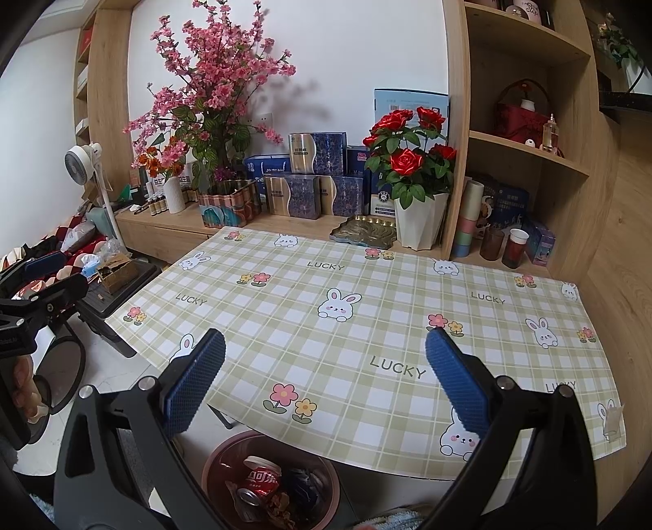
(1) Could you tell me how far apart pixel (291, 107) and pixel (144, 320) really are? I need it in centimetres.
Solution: about 100.2 centimeters
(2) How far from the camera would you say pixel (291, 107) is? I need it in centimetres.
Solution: about 96.3 centimeters
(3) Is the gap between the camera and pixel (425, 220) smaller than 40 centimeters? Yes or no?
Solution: no
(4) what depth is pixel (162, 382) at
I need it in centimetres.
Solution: about 6.8 centimeters
